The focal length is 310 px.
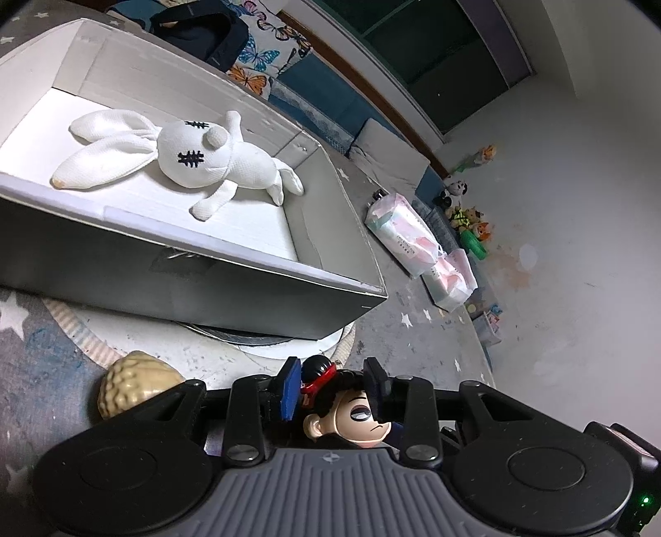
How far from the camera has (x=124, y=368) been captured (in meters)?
0.097

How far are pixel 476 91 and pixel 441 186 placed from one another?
1.199m

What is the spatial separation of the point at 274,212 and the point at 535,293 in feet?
6.906

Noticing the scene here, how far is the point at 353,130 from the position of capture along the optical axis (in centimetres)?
182.0

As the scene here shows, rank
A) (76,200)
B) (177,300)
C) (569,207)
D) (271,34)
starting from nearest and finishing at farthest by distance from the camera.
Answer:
(76,200) < (177,300) < (271,34) < (569,207)

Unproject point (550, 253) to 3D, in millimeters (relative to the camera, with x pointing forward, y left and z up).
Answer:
(1782, -1546, 270)

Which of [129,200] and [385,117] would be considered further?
[385,117]

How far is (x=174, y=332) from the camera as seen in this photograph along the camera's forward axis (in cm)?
15.5

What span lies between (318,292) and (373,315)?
168mm

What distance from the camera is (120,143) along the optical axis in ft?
0.469

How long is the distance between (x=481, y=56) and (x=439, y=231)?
185.7 centimetres

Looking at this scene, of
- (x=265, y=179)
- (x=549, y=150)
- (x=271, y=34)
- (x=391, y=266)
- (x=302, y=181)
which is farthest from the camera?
(x=549, y=150)

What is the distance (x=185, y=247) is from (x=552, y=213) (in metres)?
2.471

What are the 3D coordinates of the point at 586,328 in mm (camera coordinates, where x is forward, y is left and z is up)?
(1473, -1632, -237)

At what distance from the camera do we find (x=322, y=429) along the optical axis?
15.1 cm

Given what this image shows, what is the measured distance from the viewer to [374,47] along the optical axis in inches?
76.82

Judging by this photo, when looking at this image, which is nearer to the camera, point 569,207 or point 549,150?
point 569,207

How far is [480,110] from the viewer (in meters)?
2.472

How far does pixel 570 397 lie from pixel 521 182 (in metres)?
1.681

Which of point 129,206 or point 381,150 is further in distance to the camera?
point 381,150

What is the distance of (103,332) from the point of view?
120mm

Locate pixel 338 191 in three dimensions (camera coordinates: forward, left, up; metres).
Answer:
(0.268, -0.005, 0.090)

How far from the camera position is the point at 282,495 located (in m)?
0.047
